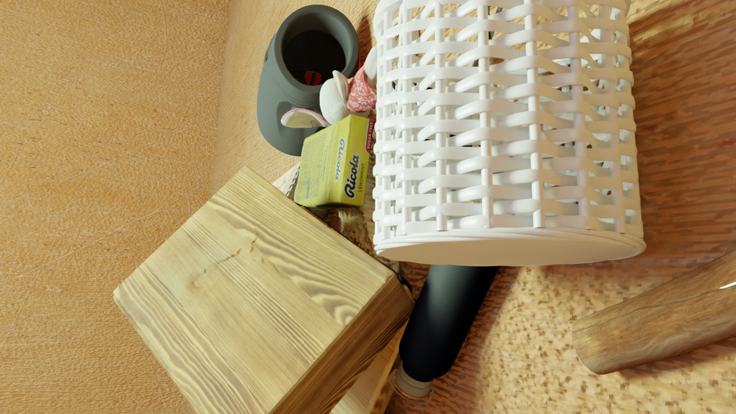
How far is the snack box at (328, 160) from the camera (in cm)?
76.9
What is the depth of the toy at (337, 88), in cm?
77.4
